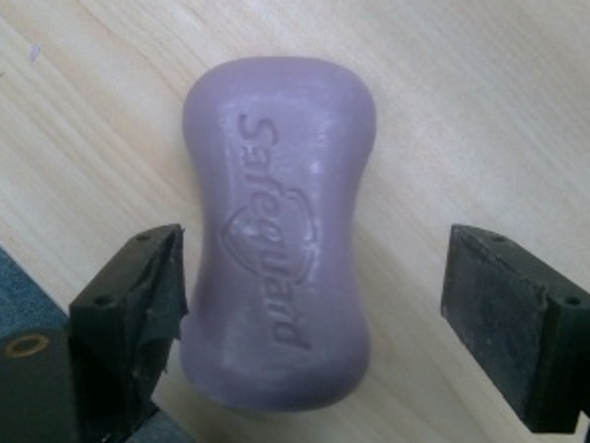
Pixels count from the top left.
Input: How far off is pixel (234, 160) from pixel (425, 268)? In millimeters, please. Number only.
Output: 72
Input: Is pixel (542, 421) at a shallower depth than pixel (425, 268)? Return a boolean.
Output: true
Input: What's the distance from my viewpoint to pixel (49, 111)? In millimeters, please. Number only.
Output: 135
Input: Please report the distance between the lens and pixel (234, 160). In millimeters, please. Number only.
Output: 105
Input: i need the depth for pixel (309, 31)
In millimeters, please. Number only.
Output: 136
Input: Depth reading at pixel (321, 419)? In millimeters, please. Number only.
Output: 140
